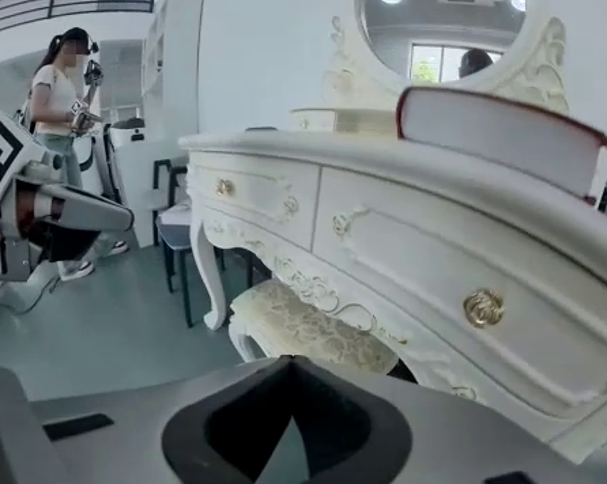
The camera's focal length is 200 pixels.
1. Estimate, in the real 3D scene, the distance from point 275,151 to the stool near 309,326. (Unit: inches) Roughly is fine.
I get 13 inches.
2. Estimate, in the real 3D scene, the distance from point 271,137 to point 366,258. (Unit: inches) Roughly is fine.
I get 8 inches.
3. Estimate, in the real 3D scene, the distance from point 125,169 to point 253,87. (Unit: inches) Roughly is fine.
I get 39 inches.
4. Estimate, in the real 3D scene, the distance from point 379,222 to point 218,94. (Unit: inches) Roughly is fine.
I get 53 inches.
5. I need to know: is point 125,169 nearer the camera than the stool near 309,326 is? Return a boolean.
false
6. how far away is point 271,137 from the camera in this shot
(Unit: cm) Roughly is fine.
Approximately 25 centimetres.
